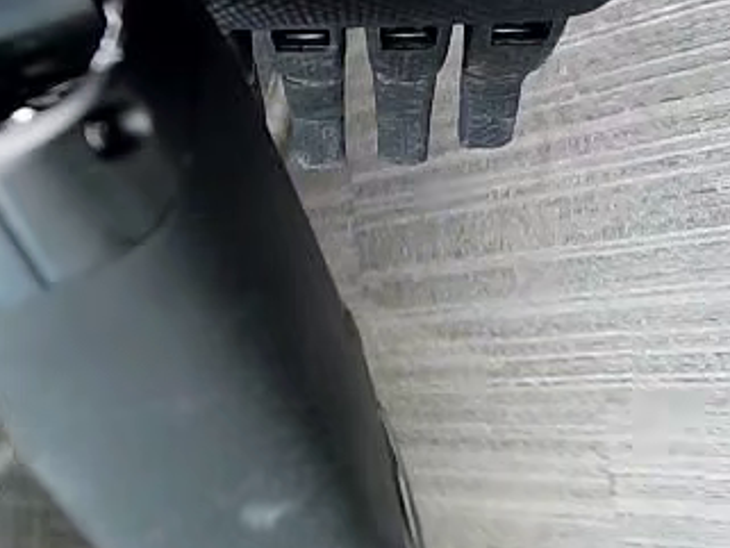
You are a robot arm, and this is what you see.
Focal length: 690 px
Operator: Could you estimate how far the surface at (515, 255) is from the camera?
Robot: 68.3 cm.
Operator: Could you estimate how far the surface at (292, 437) is from the camera?
Robot: 7.4 cm.
Operator: Could you estimate how far the surface at (201, 435) is from the camera?
Robot: 6.8 cm.
Operator: Could you estimate how far the surface at (715, 67) is from the camera?
Robot: 58.9 cm.
Operator: Could you estimate how far the surface at (303, 351) is from the camera?
Robot: 7.3 cm.
Operator: Could you estimate how far the surface at (437, 385) is from the camera?
Robot: 72.7 cm.
Operator: Estimate depth: the surface at (460, 317).
Robot: 71.3 cm.
